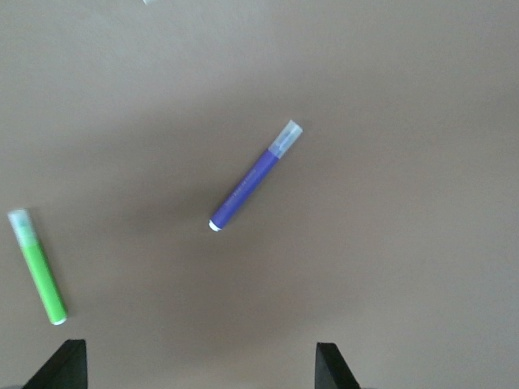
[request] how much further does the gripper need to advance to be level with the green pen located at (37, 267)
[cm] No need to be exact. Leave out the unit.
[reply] 22
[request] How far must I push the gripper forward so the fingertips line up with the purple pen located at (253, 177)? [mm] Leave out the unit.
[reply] 219
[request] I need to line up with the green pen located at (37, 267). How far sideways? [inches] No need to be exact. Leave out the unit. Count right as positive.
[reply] -7
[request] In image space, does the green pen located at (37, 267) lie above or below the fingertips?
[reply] Above
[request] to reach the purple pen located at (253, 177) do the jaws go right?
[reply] Yes
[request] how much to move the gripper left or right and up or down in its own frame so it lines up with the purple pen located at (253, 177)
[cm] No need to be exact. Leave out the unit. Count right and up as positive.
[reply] [4, 7]
